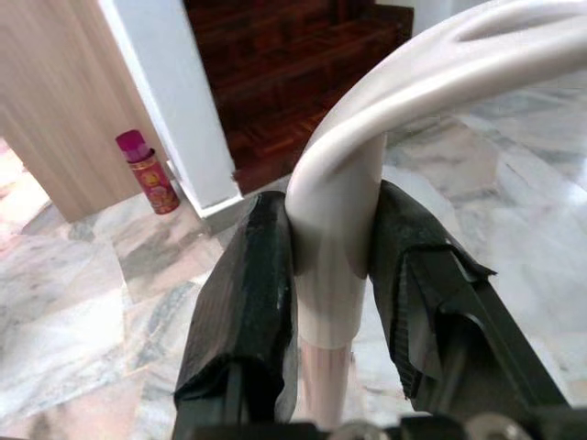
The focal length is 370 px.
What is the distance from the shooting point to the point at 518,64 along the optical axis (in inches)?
2.38

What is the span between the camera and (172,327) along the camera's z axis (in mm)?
972

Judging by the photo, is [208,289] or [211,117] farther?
[211,117]

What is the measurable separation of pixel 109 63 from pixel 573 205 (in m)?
1.452

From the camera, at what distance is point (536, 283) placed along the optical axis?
87.5 cm

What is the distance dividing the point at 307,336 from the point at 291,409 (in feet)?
0.137

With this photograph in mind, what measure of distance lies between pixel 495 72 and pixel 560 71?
12 mm

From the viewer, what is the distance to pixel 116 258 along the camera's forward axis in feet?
3.982

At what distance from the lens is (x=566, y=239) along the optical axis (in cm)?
94.9

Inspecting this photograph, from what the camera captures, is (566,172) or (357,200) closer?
(357,200)

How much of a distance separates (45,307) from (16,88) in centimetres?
66.3

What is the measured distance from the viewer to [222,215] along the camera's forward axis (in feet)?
3.875

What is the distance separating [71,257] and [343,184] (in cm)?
142.2

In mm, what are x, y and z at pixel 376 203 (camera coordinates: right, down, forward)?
(18, -3, 82)

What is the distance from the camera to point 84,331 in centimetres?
101.3

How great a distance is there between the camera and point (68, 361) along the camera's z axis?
0.953 metres

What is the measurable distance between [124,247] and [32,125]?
0.482m

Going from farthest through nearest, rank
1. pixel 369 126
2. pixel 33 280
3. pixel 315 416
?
pixel 33 280, pixel 315 416, pixel 369 126

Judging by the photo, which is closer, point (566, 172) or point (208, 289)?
point (208, 289)

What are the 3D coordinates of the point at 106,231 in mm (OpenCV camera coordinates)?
(-670, 56, 1334)

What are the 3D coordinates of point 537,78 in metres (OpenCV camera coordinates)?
(0.041, -0.023, 0.062)

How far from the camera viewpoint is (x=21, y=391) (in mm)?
916

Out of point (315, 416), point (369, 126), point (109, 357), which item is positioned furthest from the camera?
point (109, 357)
